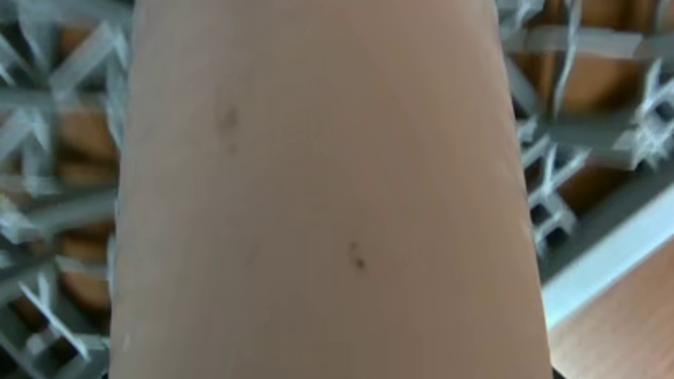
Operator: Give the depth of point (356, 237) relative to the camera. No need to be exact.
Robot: The depth is 6 centimetres.
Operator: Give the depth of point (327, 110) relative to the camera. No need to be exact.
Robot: The depth is 7 centimetres.
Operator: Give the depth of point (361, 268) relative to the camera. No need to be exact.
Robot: The depth is 6 centimetres.
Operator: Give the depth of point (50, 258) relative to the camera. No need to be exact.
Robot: The depth is 25 centimetres.
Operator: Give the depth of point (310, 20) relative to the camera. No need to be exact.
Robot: The depth is 7 centimetres.
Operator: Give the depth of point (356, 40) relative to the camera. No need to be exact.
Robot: The depth is 7 centimetres.
